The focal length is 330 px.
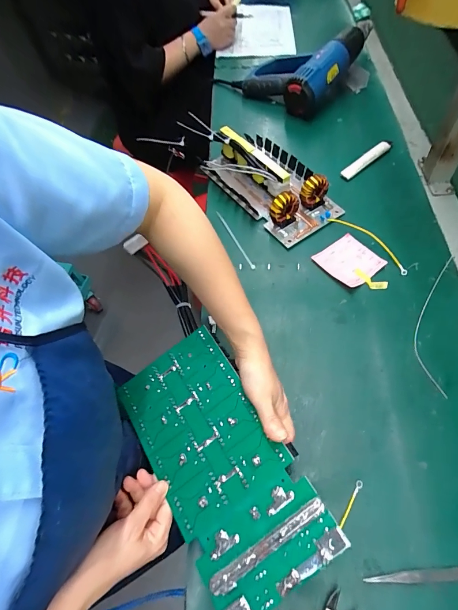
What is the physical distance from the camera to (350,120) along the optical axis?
0.704 meters

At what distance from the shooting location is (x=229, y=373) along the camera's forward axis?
371 mm

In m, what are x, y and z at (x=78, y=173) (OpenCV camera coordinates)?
(-0.108, -0.096, 0.264)

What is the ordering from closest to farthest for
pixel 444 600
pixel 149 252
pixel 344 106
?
pixel 444 600
pixel 149 252
pixel 344 106

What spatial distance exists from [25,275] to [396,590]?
1.407ft

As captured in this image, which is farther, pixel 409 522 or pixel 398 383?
pixel 398 383

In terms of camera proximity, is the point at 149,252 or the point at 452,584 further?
the point at 149,252

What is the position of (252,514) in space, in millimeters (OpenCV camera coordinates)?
(24, 198, 304)

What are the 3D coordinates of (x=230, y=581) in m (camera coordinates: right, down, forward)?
(0.003, 0.246, 0.287)

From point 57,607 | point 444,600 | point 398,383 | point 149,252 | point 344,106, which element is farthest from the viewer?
point 344,106

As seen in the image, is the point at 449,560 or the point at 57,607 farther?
the point at 449,560

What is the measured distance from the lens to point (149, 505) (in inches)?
12.67

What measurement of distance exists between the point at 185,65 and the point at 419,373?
0.881 metres

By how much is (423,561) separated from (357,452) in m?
0.117

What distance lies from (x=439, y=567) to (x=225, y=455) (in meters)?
0.244

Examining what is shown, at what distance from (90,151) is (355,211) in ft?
1.471

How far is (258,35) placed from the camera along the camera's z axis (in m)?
0.893

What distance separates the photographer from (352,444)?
375 mm

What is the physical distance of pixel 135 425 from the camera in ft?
1.259

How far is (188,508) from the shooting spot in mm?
326

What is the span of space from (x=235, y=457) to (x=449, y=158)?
0.590m

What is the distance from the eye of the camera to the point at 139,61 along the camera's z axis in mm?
880

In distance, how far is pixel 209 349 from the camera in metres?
0.392
